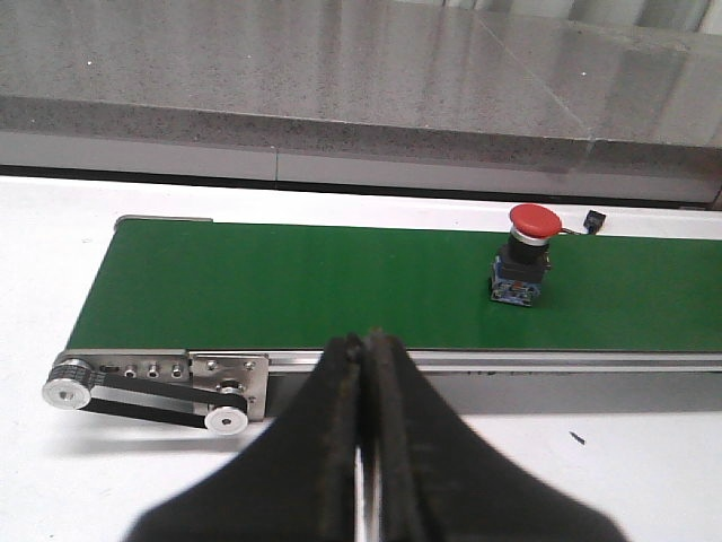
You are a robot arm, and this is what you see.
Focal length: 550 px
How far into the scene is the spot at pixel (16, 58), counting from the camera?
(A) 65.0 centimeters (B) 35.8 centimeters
(A) 65.0 centimeters
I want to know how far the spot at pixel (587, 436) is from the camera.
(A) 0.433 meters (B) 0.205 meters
(A) 0.433 meters
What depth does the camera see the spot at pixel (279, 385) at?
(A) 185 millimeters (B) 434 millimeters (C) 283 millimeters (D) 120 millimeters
(B) 434 millimeters
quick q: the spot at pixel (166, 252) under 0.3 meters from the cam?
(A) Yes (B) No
(B) No
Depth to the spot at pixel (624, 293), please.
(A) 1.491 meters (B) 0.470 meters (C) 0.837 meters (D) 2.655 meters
(B) 0.470 meters
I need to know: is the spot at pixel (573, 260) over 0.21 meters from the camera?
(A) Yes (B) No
(A) Yes
